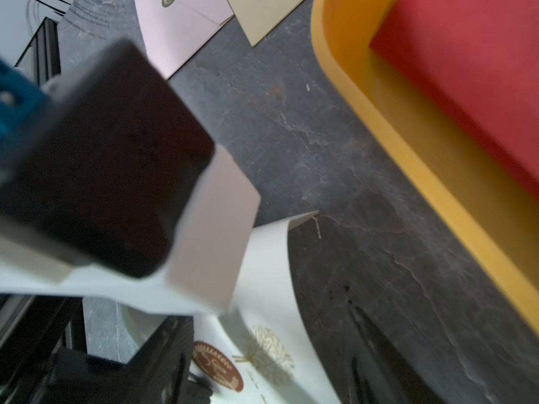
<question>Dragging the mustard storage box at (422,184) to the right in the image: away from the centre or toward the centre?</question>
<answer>Away from the centre</answer>
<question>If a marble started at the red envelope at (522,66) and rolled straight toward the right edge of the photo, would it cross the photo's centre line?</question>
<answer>No</answer>
